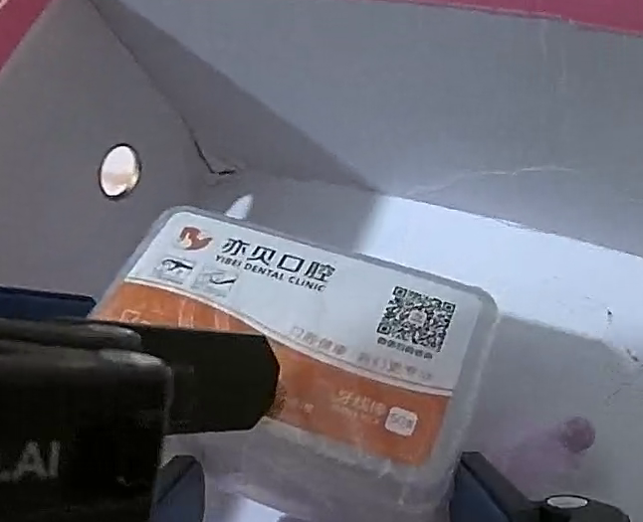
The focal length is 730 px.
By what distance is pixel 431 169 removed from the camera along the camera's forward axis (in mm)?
214

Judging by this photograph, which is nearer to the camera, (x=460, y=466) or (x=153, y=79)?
(x=460, y=466)

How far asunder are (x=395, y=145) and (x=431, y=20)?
0.06m

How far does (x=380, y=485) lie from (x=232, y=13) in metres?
0.12

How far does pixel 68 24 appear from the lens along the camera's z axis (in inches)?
7.61

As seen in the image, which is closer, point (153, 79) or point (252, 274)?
point (252, 274)

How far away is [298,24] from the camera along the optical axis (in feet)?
0.57

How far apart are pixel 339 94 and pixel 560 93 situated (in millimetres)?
63

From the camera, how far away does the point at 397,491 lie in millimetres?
130

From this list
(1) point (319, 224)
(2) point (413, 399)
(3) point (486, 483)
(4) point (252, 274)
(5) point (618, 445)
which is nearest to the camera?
(3) point (486, 483)

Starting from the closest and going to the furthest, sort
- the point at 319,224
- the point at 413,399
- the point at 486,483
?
1. the point at 486,483
2. the point at 413,399
3. the point at 319,224

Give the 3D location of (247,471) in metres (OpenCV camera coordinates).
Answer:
(-0.015, 0.042, 0.142)

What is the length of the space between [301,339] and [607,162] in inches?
3.46

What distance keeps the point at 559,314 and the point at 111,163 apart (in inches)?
5.66

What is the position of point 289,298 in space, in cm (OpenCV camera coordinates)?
(-0.7, 0.8, 15.4)

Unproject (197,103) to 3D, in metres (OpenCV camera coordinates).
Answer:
(-0.040, -0.051, 0.233)

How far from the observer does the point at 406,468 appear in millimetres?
130

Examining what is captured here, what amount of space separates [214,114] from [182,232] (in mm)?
67

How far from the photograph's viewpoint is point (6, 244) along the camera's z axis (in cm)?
19.6

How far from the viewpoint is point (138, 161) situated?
23.6 centimetres

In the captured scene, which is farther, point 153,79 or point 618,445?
point 153,79

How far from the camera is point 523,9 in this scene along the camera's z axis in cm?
13.8

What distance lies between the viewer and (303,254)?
0.16m
